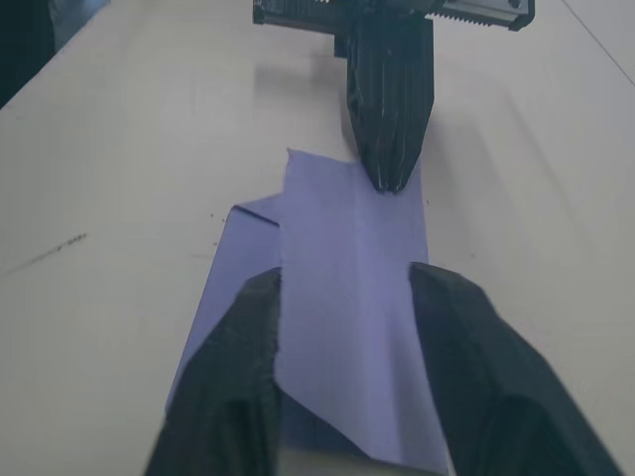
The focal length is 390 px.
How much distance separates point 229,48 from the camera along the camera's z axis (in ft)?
0.665

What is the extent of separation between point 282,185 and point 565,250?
133mm

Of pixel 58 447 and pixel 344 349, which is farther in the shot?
pixel 344 349

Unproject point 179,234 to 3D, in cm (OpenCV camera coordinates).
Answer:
(-4.7, 0.0, 13.2)

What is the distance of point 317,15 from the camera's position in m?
0.165

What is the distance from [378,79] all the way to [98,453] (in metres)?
0.153

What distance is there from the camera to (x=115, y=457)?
3.60 inches

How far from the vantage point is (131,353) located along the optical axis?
0.106 meters

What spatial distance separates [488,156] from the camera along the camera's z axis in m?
0.206

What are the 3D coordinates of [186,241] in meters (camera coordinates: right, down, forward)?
(-0.044, 0.002, 0.131)

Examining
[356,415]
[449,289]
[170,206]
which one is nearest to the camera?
[449,289]

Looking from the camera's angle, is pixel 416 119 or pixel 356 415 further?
pixel 416 119

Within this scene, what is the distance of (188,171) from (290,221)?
0.045 m

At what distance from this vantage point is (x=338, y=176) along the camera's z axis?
0.537 feet

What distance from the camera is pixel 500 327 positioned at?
0.229 feet

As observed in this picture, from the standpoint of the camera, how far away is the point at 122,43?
0.604ft

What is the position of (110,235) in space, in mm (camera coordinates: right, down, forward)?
(-67, 0, 125)

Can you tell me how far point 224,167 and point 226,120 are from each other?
2.8 centimetres

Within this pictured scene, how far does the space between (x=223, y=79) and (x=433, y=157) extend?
0.109 metres

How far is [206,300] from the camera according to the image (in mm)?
117

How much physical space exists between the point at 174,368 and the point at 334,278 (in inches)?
2.23

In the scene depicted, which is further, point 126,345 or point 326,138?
point 326,138

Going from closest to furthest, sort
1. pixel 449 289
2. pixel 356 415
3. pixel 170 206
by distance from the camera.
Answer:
1. pixel 449 289
2. pixel 356 415
3. pixel 170 206
